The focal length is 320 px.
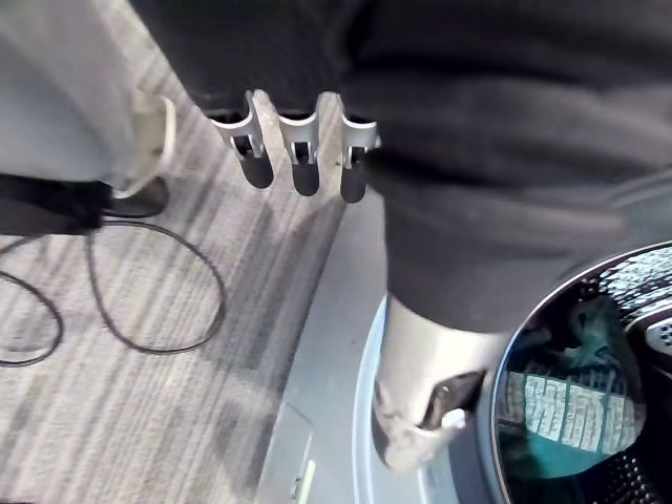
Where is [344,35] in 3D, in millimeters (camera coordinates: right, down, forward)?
(0, -36, 51)

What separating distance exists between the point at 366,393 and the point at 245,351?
0.786ft

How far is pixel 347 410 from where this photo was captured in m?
0.29

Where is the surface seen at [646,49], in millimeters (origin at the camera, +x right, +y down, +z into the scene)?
(36, -25, 37)

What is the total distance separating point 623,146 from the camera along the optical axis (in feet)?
0.15

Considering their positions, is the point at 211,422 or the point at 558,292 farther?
the point at 211,422

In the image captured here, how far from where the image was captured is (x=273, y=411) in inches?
18.34

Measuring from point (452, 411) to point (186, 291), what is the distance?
1.282 ft

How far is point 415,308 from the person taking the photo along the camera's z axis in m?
0.09

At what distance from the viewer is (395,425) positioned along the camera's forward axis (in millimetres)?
137

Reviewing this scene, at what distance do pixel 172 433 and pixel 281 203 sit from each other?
34.6 cm

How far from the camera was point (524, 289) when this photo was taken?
0.08m

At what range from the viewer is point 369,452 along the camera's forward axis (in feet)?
0.84

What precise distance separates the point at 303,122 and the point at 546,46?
0.274 ft

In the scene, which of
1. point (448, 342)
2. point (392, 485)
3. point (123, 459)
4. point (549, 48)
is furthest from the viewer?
point (123, 459)

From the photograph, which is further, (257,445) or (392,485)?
(257,445)

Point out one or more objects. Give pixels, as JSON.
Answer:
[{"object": "teal clothes", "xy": [571, 414]}]

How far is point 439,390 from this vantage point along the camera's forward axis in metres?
0.11
